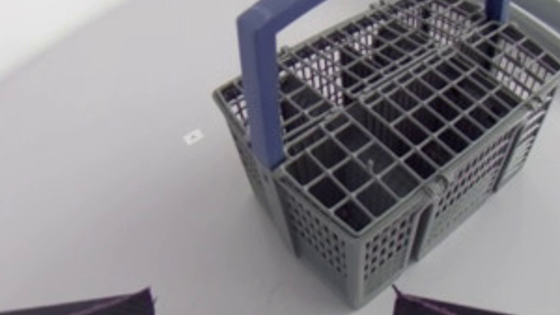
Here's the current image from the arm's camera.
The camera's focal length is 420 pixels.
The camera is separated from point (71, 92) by 524 mm.
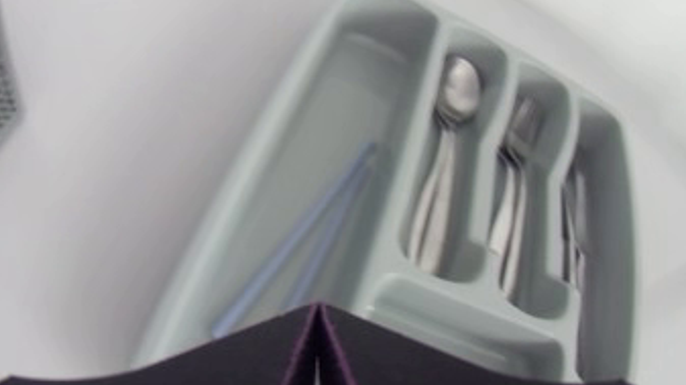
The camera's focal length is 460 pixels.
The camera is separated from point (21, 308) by 199 mm.
